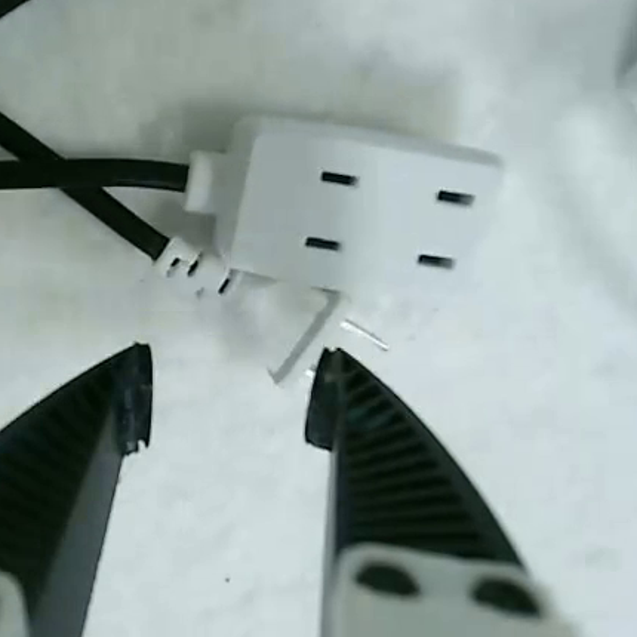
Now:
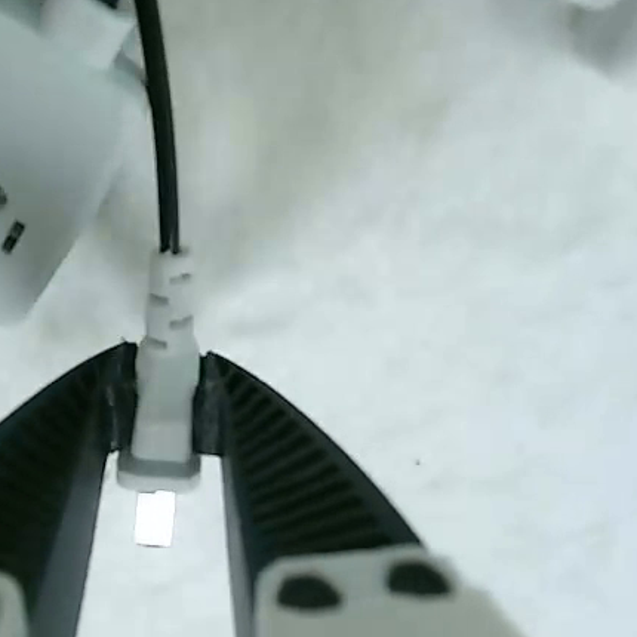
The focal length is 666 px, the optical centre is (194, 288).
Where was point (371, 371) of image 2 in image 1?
[155, 496]
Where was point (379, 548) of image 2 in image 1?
on the gripper
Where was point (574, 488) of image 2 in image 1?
hidden
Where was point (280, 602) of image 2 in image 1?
on the gripper
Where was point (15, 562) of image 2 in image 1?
on the gripper
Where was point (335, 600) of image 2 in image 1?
on the gripper
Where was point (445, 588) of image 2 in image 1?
on the gripper
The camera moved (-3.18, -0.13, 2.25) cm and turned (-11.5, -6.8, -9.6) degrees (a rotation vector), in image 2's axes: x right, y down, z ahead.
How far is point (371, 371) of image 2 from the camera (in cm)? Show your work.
Match in image 1: (155, 496)
Lens distortion: small
With the camera's turn undone = (155, 496) rotated by (11.5, 6.8, 9.6) degrees = (212, 354)
Disparity in x = 212 − 371 = -159 px
Pixels from centre = 212 − 194 = 18 px
Depth = (focal length × move right − pixels from centre × move ahead) ÷ disparity = (666 × (-3.18) − 18 × 2.25) ÷ (-159) = (-2117.88 − 40.5) ÷ (-159) = -2158.38 ÷ (-159) = 13.6 cm
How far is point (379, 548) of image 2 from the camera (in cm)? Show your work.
Match in image 1: it moves with the camera, so can't triangulate
Depth by eye ≈ 8.3 cm
